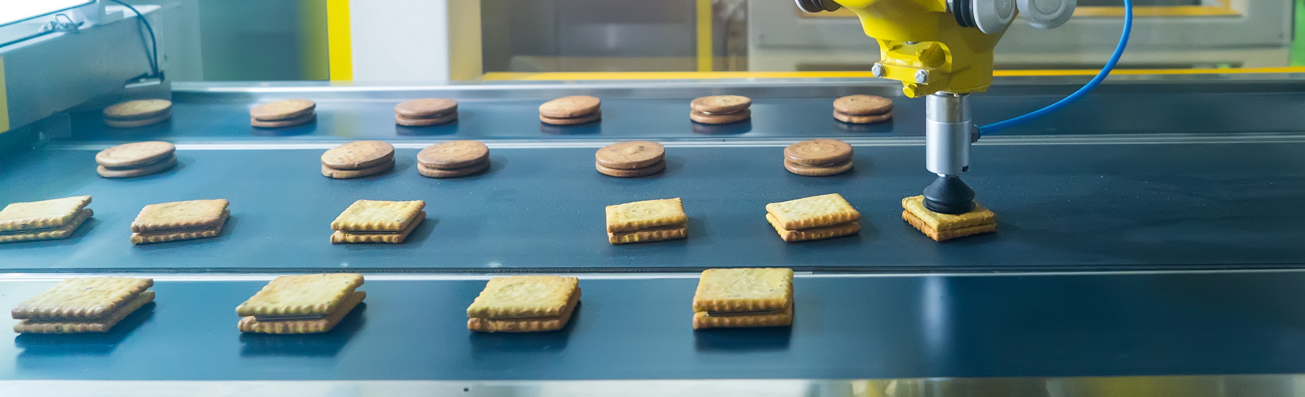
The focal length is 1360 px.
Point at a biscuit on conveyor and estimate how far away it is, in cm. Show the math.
Pixel: (82, 304)
Endpoints: (13, 318), (153, 291)
Apparent size = sqrt((153 - 13)^2 + (318 - 291)^2) = 143 px
Physical size: about 6.9 cm
Distance from the camera = focal length * physical size / apparent size = 1360 * 6.9 / 143 = 65.6 cm
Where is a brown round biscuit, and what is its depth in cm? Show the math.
Pixel: (134, 154)
Endpoints: (96, 159), (175, 148)
Apparent size = sqrt((175 - 96)^2 + (159 - 148)^2) = 80 px
Physical size: about 5.6 cm
Distance from the camera = focal length * physical size / apparent size = 1360 * 5.6 / 80 = 95.2 cm
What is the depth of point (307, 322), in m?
0.652
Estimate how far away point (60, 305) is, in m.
0.655
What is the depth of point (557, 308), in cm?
64.8
